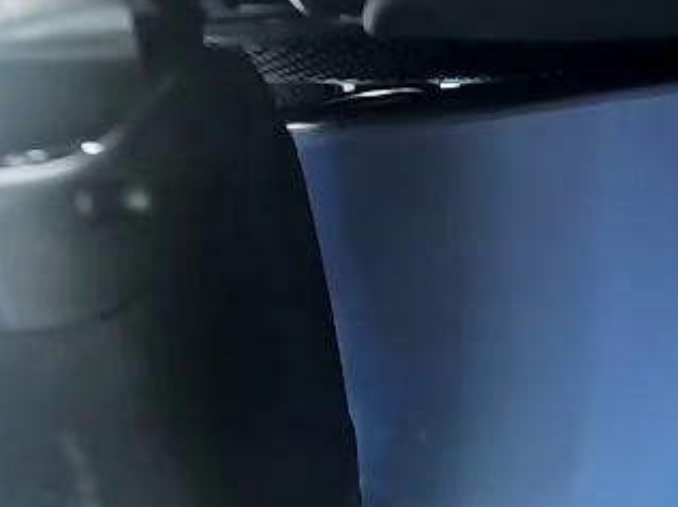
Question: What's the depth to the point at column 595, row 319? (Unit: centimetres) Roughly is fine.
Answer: approximately 9 centimeters

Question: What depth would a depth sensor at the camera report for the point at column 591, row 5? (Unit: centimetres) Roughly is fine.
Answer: approximately 6 centimeters

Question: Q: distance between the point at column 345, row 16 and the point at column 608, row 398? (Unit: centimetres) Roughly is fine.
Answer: approximately 7 centimeters

